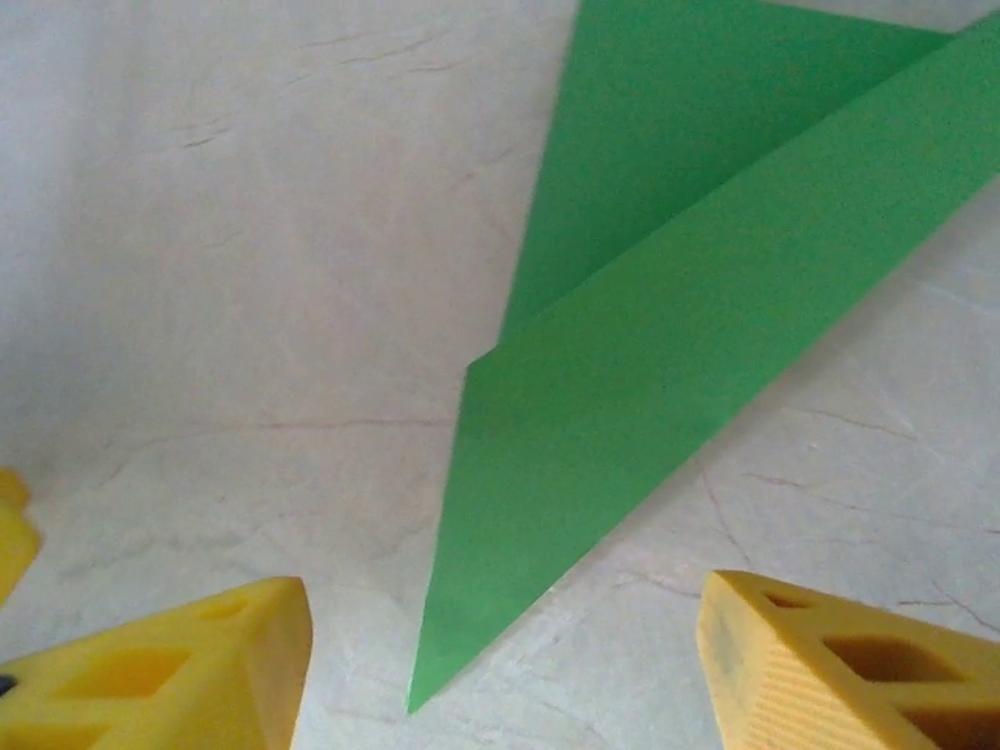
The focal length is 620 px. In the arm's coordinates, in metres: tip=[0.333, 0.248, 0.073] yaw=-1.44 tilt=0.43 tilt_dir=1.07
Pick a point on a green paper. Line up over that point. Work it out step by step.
Green paper: at (602, 389)
Going straight down, the gripper lands at: (586, 475)
Gap right in the picture ≈ 0.004 m
Gap up in the picture ≈ 0.022 m
Picture right, in the arm's axes = (cos(yaw), sin(yaw)) = (cos(-1.44), sin(-1.44)) = (0.130, -0.991)
Picture up, in the arm's axes = (-sin(yaw), cos(yaw)) = (0.991, 0.130)
Move = gap right × picture right + gap up × picture up = 0.004 × (0.130, -0.991) + 0.022 × (0.991, 0.130) = (0.022, -0.001) m
Goal = tip + move = (0.333, 0.248) + (0.022, -0.001) = (0.355, 0.247) m
Length of the move = √(0.022² + (-0.001)²) = 0.022 m
Lined up before the move (within 0.02 m)? 0.022 ≥ 0.02, so no
